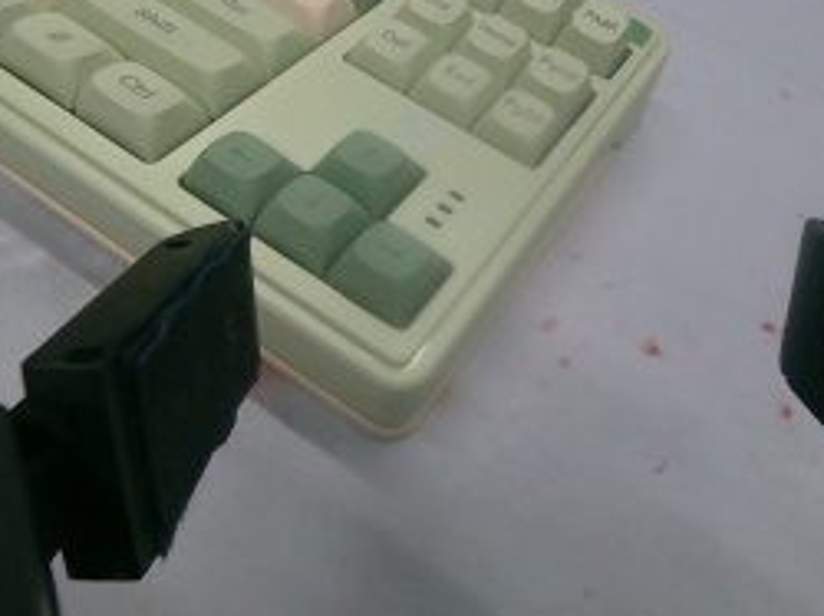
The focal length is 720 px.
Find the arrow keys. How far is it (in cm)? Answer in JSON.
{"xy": [318, 219], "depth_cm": 14.2}
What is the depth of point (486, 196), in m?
0.166
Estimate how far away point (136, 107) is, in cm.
15.0
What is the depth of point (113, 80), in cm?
15.3
